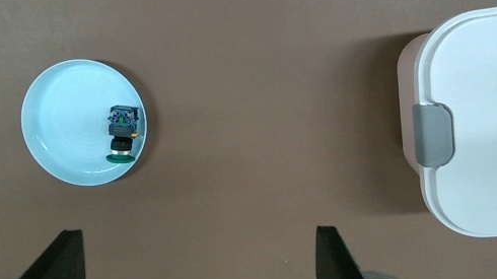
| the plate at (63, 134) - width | 18.6 cm |
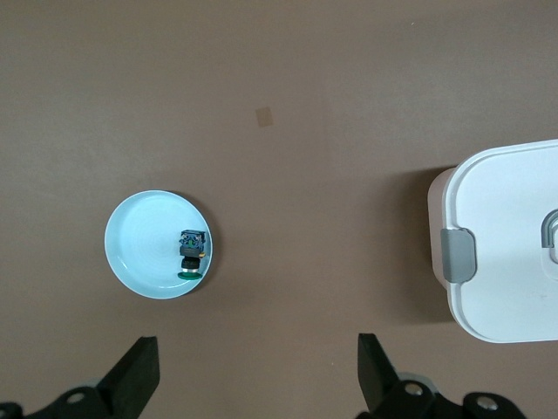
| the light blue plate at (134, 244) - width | 18.6 cm |
